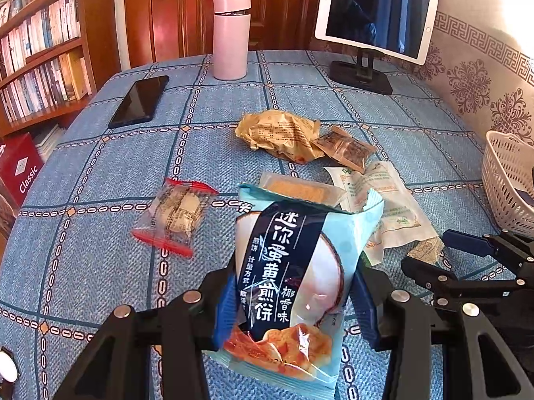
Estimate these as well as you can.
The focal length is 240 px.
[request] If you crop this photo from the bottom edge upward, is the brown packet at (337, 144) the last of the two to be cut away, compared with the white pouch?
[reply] Yes.
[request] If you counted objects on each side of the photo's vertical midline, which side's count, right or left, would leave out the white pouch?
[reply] Left.
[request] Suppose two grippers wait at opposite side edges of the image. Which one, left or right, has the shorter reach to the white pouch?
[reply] Right.
